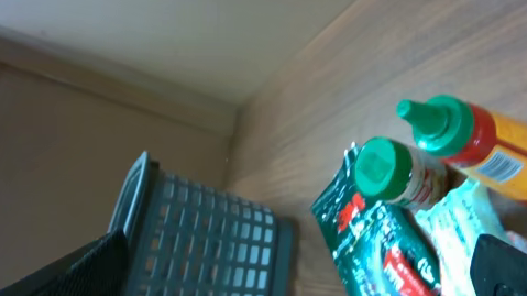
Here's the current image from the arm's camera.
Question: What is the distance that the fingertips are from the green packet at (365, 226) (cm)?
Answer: 38.3 centimetres.

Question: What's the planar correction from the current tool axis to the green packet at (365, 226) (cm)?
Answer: 8.2 centimetres right, 24.0 centimetres down.

